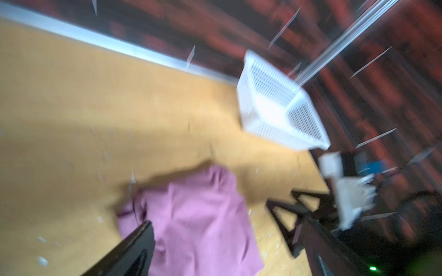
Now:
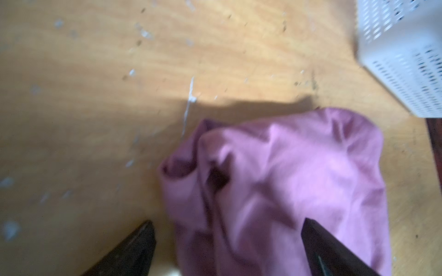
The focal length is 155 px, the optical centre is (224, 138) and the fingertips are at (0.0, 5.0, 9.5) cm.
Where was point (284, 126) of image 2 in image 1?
[176, 182]
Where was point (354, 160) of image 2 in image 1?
[224, 190]
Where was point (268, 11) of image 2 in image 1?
[178, 122]
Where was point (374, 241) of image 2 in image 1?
[245, 229]
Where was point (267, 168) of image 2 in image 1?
[172, 204]
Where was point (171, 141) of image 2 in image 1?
[121, 202]
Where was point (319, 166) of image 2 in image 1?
[197, 198]
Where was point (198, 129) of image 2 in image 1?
[135, 193]
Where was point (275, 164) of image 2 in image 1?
[175, 202]
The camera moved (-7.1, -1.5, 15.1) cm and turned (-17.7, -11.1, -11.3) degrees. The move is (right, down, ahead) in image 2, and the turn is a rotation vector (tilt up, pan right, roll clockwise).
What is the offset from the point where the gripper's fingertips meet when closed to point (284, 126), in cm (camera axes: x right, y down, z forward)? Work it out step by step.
Match in image 1: (176, 182)
Lens distortion: small
With the camera's turn undone = (176, 182) rotated by (17.7, 11.1, 11.3) degrees = (206, 126)
Parallax in x = 206 - 284 = -78 px
Pixels from centre = 206 - 224 = -18 px
Depth = (focal length × move right - pixels from centre × move ahead) / parallax = (155 × (-7.1) - (-18) × 15.1) / (-78) = (-1100.5 - (-271.8)) / (-78) = -828.7 / (-78) = 10.6 cm
Right of the camera = (x - centre x) × depth / focal length = (284 - 224) × 10.6 / 155 = 4.1 cm
Down from the camera = (y - centre y) × depth / focal length = (126 - 138) × 10.6 / 155 = -0.8 cm
Offset = (right, down, depth) - fingertips = (4.1, -0.8, 10.6) - (0.0, 5.0, 9.5) = (4.1, -5.8, 1.1) cm
Between the fingers? no
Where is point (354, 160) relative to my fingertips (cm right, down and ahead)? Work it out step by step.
Match in image 1: (224, 190)
Lens distortion: small
With the camera's turn undone = (224, 190) rotated by (17.7, 11.1, 11.3) degrees = (248, 143)
Parallax in x = 248 - 354 = -106 px
Pixels from centre = 248 - 224 = 24 px
Depth = (focal length × move right - pixels from centre × move ahead) / parallax = (155 × (-7.1) - 24 × 15.1) / (-106) = (-1100.5 - 362.4) / (-106) = -1462.9 / (-106) = 13.8 cm
Right of the camera = (x - centre x) × depth / focal length = (354 - 224) × 13.8 / 155 = 11.6 cm
Down from the camera = (y - centre y) × depth / focal length = (160 - 138) × 13.8 / 155 = 2.0 cm
Offset = (right, down, depth) - fingertips = (11.6, 2.0, 13.8) - (0.0, 5.0, 9.5) = (11.6, -3.0, 4.3) cm
Between the fingers? no
